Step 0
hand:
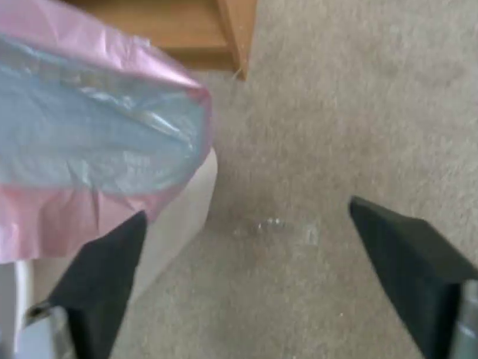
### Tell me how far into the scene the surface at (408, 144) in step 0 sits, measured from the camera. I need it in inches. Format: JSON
{"value_in": 18.1}

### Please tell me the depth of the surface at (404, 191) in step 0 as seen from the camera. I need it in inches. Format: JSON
{"value_in": 17.4}

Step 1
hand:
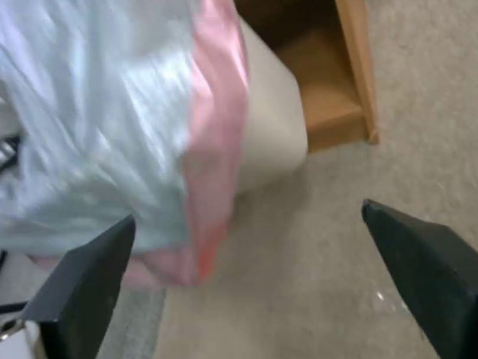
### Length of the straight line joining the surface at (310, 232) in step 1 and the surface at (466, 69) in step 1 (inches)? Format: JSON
{"value_in": 12.8}

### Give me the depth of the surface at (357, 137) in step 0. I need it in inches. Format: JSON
{"value_in": 18.5}

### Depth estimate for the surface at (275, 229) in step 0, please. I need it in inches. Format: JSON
{"value_in": 17.7}

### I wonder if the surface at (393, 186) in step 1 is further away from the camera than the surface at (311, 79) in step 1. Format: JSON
{"value": false}

